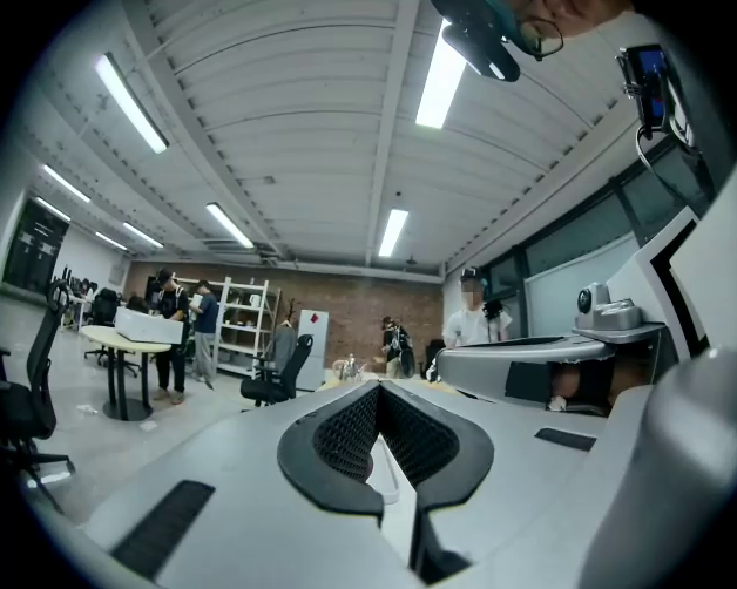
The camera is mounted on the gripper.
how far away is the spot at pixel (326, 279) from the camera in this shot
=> Somewhere near 397.6 cm.
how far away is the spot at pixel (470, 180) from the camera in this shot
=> Somewhere near 161.3 cm.
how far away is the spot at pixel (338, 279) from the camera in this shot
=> Somewhere near 399.6 cm.
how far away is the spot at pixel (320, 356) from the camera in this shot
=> Somewhere near 306.4 cm.
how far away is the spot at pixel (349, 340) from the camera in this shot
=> Somewhere near 372.1 cm.
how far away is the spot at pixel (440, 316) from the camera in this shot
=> Somewhere near 398.8 cm.
